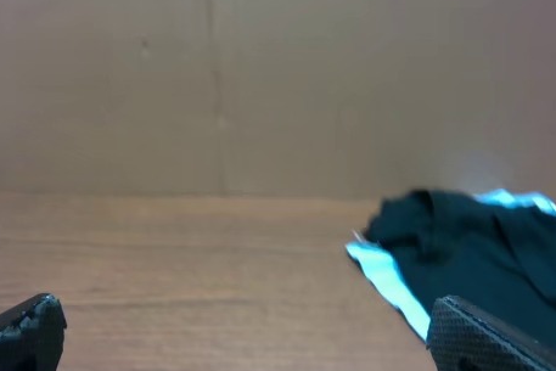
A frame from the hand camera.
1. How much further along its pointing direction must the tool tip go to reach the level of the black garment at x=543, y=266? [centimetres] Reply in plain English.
Along the gripper's pointing direction, the black garment at x=543, y=266 lies ahead of the fingertips by 24 centimetres.
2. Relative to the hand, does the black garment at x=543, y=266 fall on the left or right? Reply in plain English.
Compared with the jaws, the black garment at x=543, y=266 is off to the right.
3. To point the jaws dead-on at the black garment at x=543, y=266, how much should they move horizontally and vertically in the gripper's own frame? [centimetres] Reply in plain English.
In the gripper's own frame, pointing the fingers straight at the black garment at x=543, y=266 calls for a shift of 29 centimetres right and 17 centimetres down.
